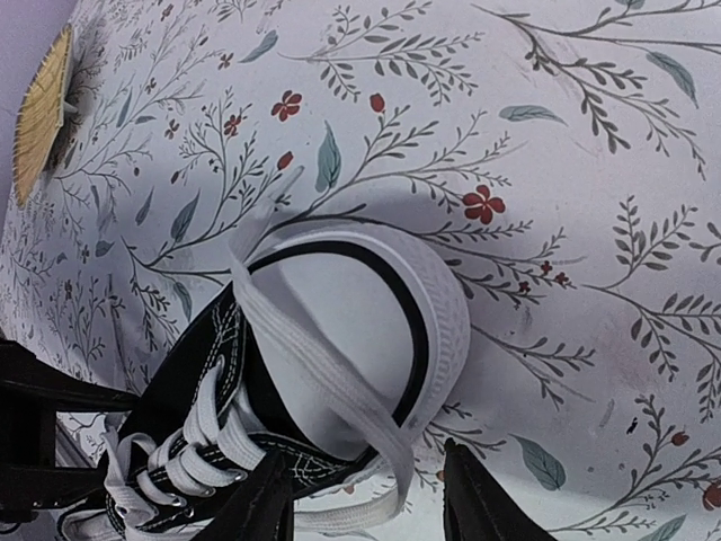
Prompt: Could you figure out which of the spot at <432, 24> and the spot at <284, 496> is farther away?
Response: spot at <432, 24>

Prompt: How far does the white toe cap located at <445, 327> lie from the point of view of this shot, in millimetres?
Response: 101

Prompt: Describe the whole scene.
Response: A black sneaker with a white toe and white laces lies on a pale floral-patterned surface, with one lace draped across its toe. Dark gripper parts reach in from the left and bottom edges. Part of a tan, wood-coloured object shows in a top corner.

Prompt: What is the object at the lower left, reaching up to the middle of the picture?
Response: It is a black and white lace-up sneaker.

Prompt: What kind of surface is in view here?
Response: It is a pale surface printed with leafy sprigs and small red flowers.

